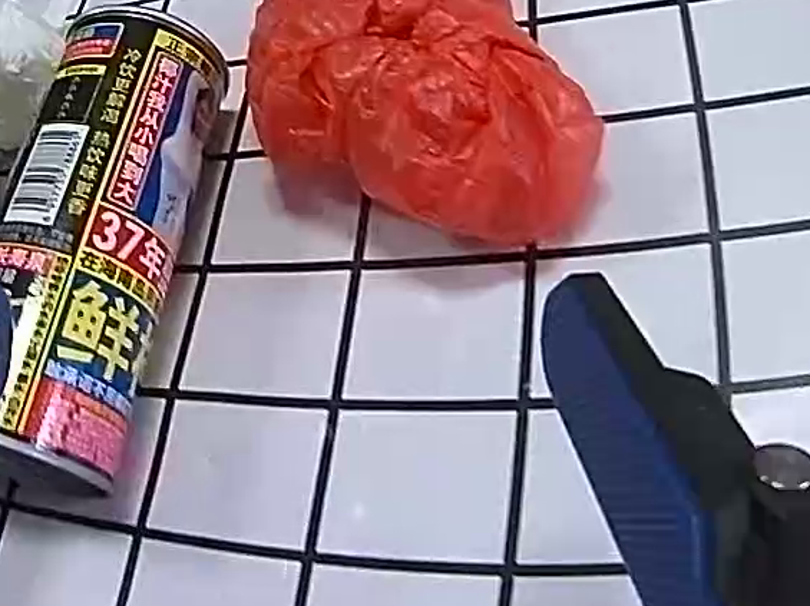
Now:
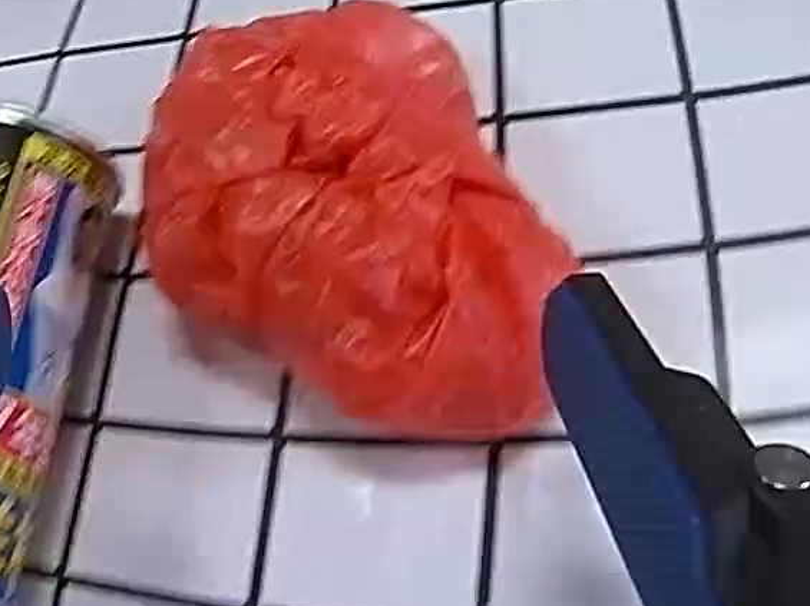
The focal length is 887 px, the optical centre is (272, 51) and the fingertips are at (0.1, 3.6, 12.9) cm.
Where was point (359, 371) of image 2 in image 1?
[422, 172]
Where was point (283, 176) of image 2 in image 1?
[362, 40]
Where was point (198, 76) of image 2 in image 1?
out of view
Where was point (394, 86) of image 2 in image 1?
out of view
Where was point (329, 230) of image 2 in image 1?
[398, 73]
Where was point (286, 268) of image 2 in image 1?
[365, 100]
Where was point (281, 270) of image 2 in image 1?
[362, 101]
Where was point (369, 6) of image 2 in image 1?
out of view
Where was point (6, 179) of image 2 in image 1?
[139, 62]
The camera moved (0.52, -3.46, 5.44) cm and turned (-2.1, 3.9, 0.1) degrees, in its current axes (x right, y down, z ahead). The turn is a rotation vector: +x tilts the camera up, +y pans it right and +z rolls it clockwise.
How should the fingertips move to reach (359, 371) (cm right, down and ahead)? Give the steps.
In image 1: (422, 172)
Lens distortion: large, but it mostly cancels out here
With the camera's turn undone = (422, 172) rotated by (2.1, -3.9, -0.1) degrees = (360, 138)
Disparity in y = 138 - 371 = -233 px
Pixels from centre = 138 - 51 = 87 px
Depth = (focal length * move down - pixels from centre * move ahead) / disparity = (887 * (-3.46) - 87 * 5.44) / (-233) = (-3069.02 - 473.28) / (-233) = -3542.3 / (-233) = 15.2 cm
Right of the camera ~ 1.6 cm
Down from the camera ~ 5.8 cm
Offset = (right, down, depth) - fingertips = (1.6, 5.8, 15.2) - (0.1, 3.6, 12.9) = (1.5, 2.2, 2.3) cm
Between the fingers? no
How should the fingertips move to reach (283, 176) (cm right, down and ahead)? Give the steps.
In image 1: (362, 40)
Lens distortion: small
With the camera's turn undone = (362, 40) rotated by (2.1, -3.9, -0.1) degrees = (301, 7)
Disparity in y = 7 - 176 = -169 px
Pixels from centre = 7 - 51 = -44 px
Depth = (focal length * move down - pixels from centre * move ahead) / disparity = (887 * (-3.46) - (-44) * 5.44) / (-169) = (-3069.02 - (-239.36)) / (-169) = -2829.66 / (-169) = 16.7 cm
Right of the camera = (x - centre x) * depth / focal length = (283 - 272) * 16.7 / 887 = 0.2 cm
Down from the camera = (y - centre y) * depth / focal length = (176 - 51) * 16.7 / 887 = 2.4 cm
Offset = (right, down, depth) - fingertips = (0.2, 2.4, 16.7) - (0.1, 3.6, 12.9) = (0.1, -1.2, 3.8) cm
Between the fingers? no
